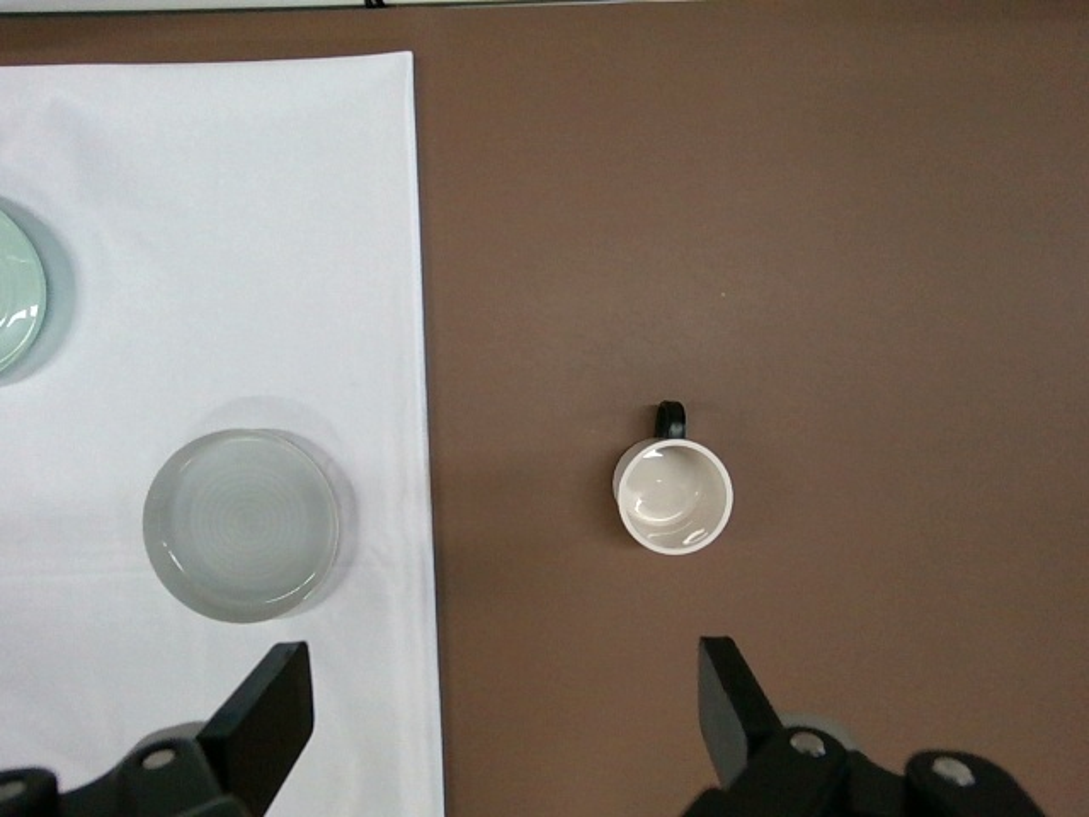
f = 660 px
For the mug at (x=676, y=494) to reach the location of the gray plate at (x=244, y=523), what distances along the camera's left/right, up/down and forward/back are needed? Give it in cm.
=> 41.1 centimeters left, then 2.9 centimeters down, then 0.7 centimeters forward
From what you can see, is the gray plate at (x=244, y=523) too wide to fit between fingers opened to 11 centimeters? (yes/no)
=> yes
